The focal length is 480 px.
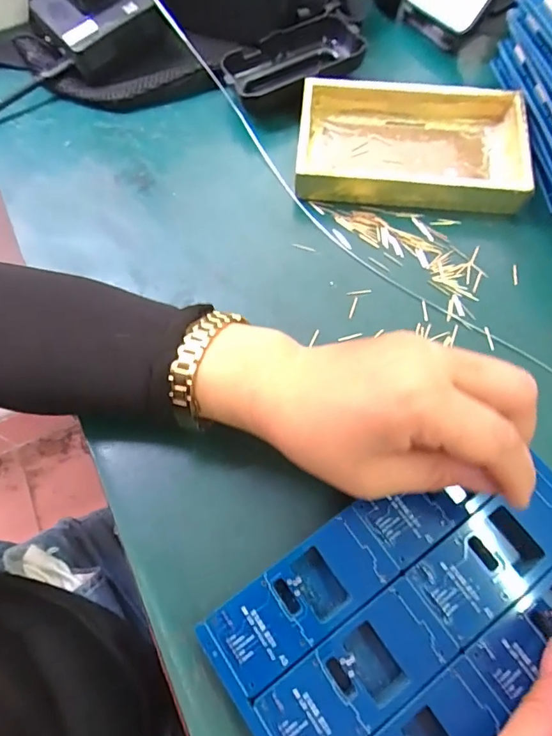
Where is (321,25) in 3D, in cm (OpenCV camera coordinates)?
(3.5, -26.8, 37.6)

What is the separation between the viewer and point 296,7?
365mm

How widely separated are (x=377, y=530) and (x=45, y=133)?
38.1 centimetres

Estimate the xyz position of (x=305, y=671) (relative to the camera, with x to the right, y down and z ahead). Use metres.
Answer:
(0.013, 0.136, 0.216)

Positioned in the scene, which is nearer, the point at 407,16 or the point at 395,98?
the point at 395,98

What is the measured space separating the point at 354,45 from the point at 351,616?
40.3 centimetres

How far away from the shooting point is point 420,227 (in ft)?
1.090

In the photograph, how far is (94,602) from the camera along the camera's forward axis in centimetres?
34.4

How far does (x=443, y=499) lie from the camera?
0.800 ft

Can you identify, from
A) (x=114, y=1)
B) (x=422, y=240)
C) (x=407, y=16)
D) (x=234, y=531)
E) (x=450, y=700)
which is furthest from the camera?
(x=407, y=16)

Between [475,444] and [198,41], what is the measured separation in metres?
0.396

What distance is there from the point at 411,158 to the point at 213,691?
35.8cm

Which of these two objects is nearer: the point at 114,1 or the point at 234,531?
the point at 234,531

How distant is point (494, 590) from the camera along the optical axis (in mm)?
228

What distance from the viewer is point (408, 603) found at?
22.6 centimetres

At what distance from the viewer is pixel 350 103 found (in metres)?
0.363

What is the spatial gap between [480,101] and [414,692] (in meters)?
0.373

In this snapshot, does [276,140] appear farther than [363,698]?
Yes

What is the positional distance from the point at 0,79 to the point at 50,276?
0.254 m

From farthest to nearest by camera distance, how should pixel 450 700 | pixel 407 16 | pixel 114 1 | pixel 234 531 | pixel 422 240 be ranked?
pixel 407 16, pixel 114 1, pixel 422 240, pixel 234 531, pixel 450 700

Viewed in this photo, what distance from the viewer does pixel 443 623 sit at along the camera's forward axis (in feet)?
0.731

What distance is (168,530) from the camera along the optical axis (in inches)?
10.34

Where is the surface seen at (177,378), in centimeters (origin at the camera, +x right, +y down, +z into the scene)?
(-4.6, 0.5, 22.5)
